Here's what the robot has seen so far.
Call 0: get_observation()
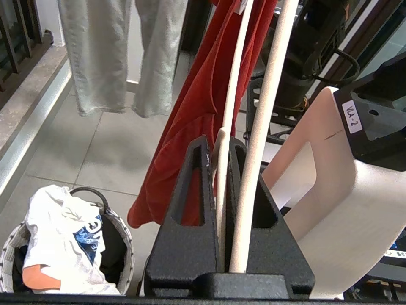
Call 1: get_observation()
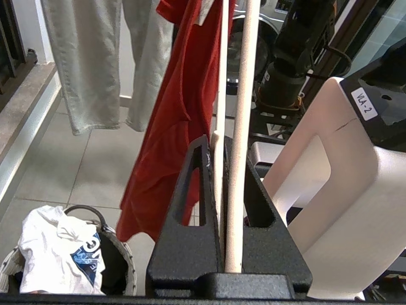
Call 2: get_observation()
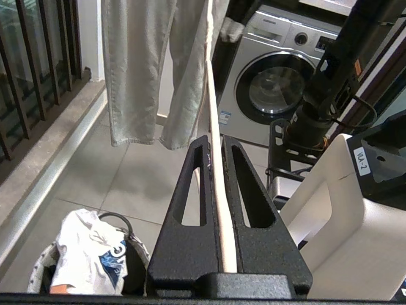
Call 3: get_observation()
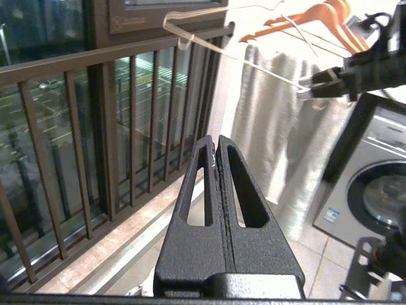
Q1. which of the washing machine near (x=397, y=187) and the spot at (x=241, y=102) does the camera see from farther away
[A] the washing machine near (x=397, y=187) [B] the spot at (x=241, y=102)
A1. A

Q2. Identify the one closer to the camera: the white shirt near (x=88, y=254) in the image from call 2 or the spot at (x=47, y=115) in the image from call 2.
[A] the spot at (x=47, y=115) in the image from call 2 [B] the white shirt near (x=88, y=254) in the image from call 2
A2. B

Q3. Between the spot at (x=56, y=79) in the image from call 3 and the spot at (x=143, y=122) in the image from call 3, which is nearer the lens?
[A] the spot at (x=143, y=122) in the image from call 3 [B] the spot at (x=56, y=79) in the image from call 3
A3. B

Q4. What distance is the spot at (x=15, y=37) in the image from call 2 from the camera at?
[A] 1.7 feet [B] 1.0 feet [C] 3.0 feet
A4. C

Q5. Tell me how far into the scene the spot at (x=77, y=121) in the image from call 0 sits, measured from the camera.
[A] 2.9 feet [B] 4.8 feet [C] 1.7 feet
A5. B

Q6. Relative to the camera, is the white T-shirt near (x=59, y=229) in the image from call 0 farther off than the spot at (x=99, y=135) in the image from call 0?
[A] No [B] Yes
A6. A

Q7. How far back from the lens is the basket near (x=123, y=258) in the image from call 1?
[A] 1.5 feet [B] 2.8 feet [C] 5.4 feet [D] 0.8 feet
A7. B

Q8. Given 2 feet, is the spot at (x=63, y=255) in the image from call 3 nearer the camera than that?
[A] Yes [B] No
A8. B

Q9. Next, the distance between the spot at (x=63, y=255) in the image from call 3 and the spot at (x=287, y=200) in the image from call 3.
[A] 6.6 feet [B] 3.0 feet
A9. B

